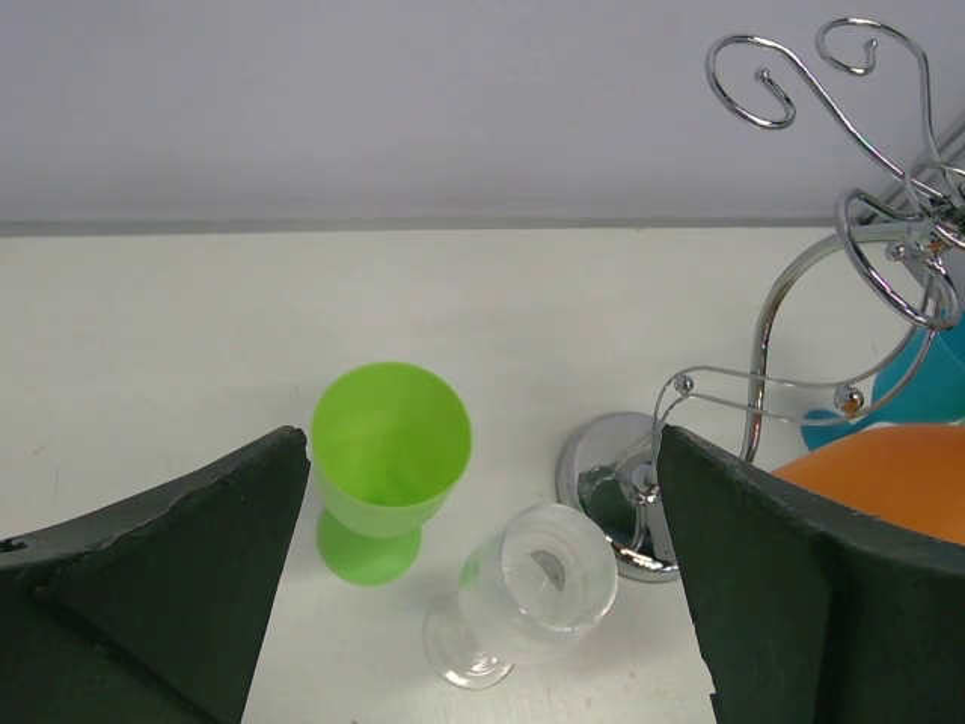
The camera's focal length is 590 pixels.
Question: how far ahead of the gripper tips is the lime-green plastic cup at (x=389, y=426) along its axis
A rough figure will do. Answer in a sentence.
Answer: In the gripper's forward direction, the gap from the tips to the lime-green plastic cup at (x=389, y=426) measures 0.12 meters.

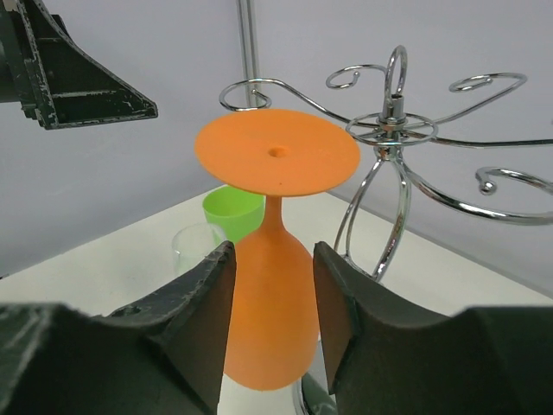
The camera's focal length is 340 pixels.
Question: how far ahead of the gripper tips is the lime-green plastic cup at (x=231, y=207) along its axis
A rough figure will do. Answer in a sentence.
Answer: In the gripper's forward direction, the gap from the tips to the lime-green plastic cup at (x=231, y=207) measures 0.24 meters.

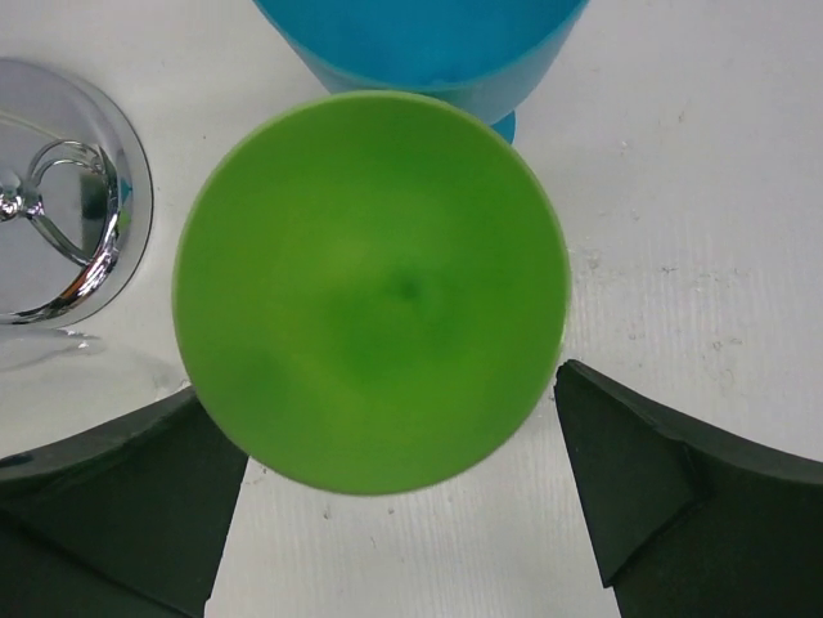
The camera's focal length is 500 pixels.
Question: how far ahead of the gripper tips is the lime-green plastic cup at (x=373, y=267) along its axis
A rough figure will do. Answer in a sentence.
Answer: In the gripper's forward direction, the gap from the tips to the lime-green plastic cup at (x=373, y=267) measures 0.02 meters.

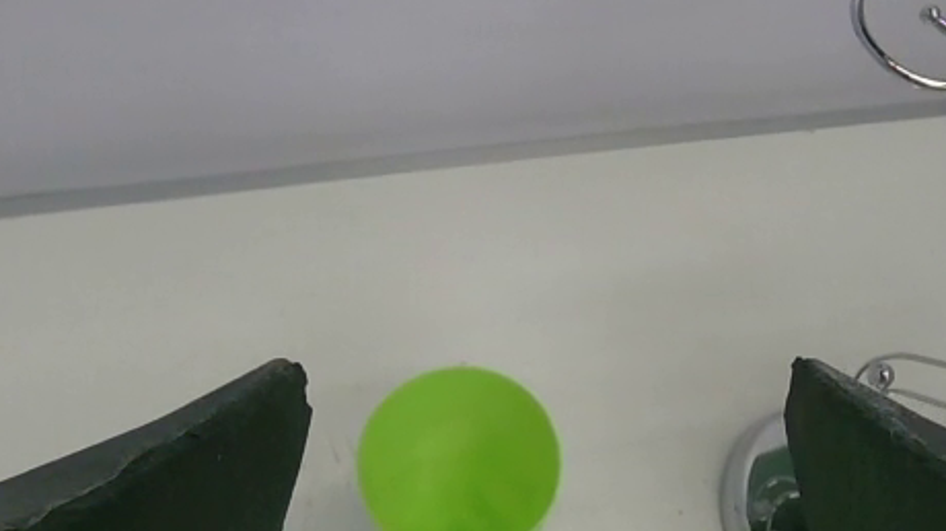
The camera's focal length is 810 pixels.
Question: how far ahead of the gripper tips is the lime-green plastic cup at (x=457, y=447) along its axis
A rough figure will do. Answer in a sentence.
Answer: In the gripper's forward direction, the gap from the tips to the lime-green plastic cup at (x=457, y=447) measures 0.10 meters.

